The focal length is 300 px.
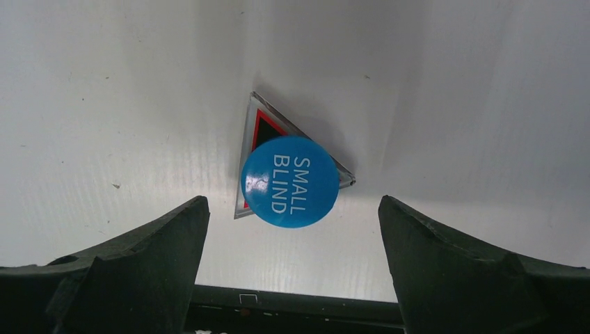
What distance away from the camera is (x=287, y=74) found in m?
0.148

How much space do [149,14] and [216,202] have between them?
103mm

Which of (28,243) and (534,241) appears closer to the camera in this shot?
(534,241)

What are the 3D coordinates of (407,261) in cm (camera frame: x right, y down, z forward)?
(4.1, 3.5, 11.2)

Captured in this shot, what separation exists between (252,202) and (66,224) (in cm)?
13.1

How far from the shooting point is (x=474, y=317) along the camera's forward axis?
0.070 meters

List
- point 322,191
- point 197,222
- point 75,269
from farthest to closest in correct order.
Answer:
point 322,191 → point 197,222 → point 75,269

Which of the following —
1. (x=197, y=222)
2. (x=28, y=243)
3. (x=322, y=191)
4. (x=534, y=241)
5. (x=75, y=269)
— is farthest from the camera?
(x=28, y=243)

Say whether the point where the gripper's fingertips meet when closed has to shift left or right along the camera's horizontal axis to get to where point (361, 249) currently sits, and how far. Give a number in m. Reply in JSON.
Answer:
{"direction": "right", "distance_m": 0.040}

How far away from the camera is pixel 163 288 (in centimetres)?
9.6

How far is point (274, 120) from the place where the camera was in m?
0.151

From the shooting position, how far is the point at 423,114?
150 millimetres

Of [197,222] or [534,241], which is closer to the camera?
[197,222]

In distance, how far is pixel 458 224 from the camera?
171 mm

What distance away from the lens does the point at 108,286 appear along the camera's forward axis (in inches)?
2.67

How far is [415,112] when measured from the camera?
15.0cm

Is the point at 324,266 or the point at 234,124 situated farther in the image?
the point at 324,266

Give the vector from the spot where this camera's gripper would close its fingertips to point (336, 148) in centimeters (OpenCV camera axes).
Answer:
(2.2, -2.7, 1.0)

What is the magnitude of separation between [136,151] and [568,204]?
241 mm

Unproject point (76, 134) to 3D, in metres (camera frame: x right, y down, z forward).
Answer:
(-0.124, -0.018, 0.167)

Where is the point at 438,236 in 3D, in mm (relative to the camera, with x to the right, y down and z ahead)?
(44, 22, 92)

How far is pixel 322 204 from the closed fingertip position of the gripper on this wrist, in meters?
0.015

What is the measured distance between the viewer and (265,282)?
19.6 centimetres

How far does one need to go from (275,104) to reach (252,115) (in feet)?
0.044

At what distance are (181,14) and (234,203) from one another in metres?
0.102

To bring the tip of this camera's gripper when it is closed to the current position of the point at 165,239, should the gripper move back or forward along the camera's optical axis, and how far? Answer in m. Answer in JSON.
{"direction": "back", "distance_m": 0.052}
